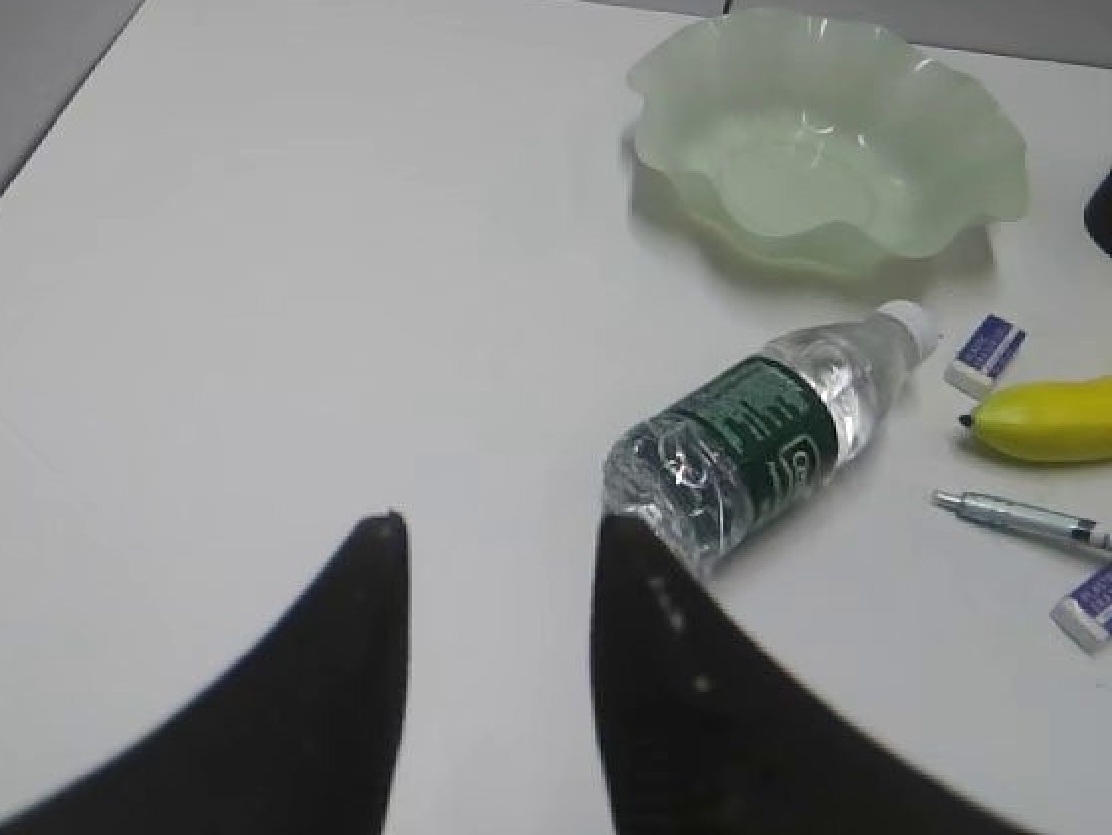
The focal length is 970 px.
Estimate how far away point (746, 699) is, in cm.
7.8
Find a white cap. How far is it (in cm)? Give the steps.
Location: (910, 314)
Endpoints: (895, 302), (932, 349)
Size in the image = √((932 − 895)² + (349 − 302)²) = 60 px
Real size ≈ 2.7 cm
Distance = focal length × real size / size in the image = 970 × 2.7 / 60 = 43.6 cm
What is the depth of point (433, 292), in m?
0.50
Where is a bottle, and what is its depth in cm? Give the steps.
Location: (762, 437)
Endpoints: (732, 368), (821, 482)
Size in the image = √((821 − 732)² + (482 − 368)²) = 145 px
Real size ≈ 5.5 cm
Distance = focal length × real size / size in the image = 970 × 5.5 / 145 = 36.8 cm
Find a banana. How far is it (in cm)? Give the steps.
Location: (1035, 419)
Endpoints: (1036, 383), (1036, 461)
Size in the image = 461 − 383 = 78 px
Real size ≈ 3.4 cm
Distance = focal length × real size / size in the image = 970 × 3.4 / 78 = 42.3 cm
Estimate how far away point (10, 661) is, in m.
0.36
